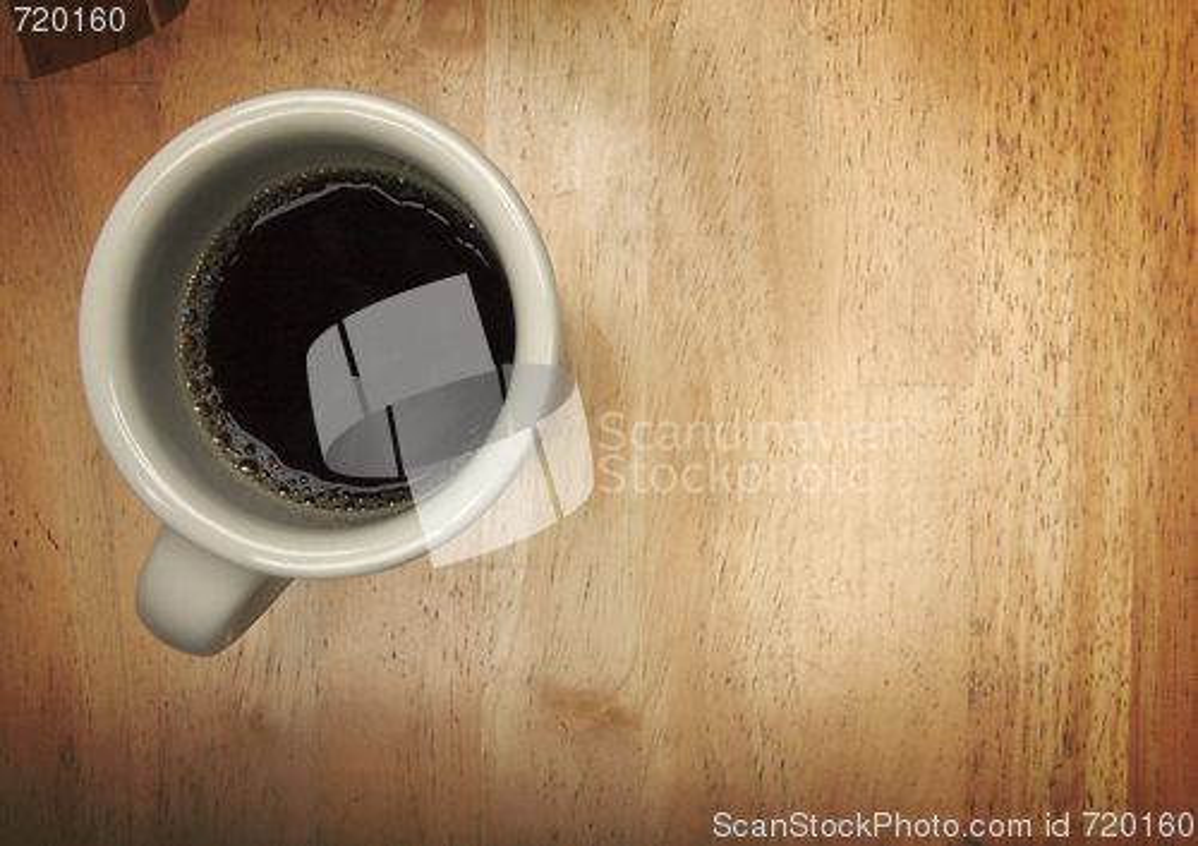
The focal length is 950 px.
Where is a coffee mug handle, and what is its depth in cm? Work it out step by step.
Location: (200, 595)
Opposite edges: (140, 581), (262, 612)
Size in pixels = sqrt((262 - 140)^2 + (612 - 581)^2) = 126 px
Physical size: about 2.3 cm
Distance from the camera = focal length * physical size / size in pixels = 950 * 2.3 / 126 = 17.3 cm
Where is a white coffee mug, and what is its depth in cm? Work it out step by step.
Location: (152, 401)
Opposite edges: (185, 650), (348, 94)
Size in pixels = sqrt((348 - 185)^2 + (650 - 94)^2) = 579 px
Physical size: about 10.3 cm
Distance from the camera = focal length * physical size / size in pixels = 950 * 10.3 / 579 = 16.9 cm
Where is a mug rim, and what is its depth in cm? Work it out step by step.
Location: (123, 391)
Opposite edges: (209, 550), (406, 109)
Size in pixels = sqrt((406 - 209)^2 + (550 - 109)^2) = 483 px
Physical size: about 8.4 cm
Distance from the camera = focal length * physical size / size in pixels = 950 * 8.4 / 483 = 16.5 cm
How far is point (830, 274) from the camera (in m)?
0.254
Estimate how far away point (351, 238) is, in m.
0.213
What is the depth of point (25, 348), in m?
0.257
